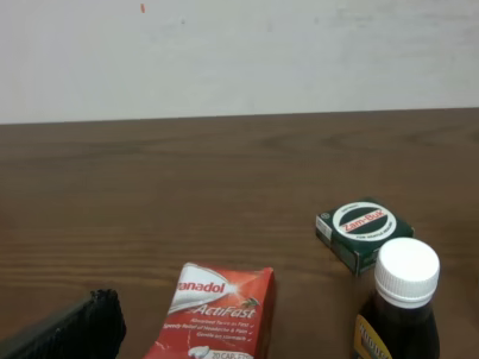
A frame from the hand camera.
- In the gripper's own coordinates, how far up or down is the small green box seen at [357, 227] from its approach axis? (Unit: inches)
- Down 4.8 inches.
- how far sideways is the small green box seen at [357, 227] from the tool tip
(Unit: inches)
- Right 2.1 inches.
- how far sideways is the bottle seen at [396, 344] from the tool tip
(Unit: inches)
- Right 2.1 inches.
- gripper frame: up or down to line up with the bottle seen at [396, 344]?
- Down.
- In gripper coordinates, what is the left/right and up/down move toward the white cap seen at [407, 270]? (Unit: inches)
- Right 2.1 inches, then down 2.0 inches.
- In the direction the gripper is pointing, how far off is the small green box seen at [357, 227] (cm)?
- 21.3 centimetres.
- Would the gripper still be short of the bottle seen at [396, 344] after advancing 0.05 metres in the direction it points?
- Yep.
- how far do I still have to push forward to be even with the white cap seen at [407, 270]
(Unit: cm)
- 7.2 centimetres.
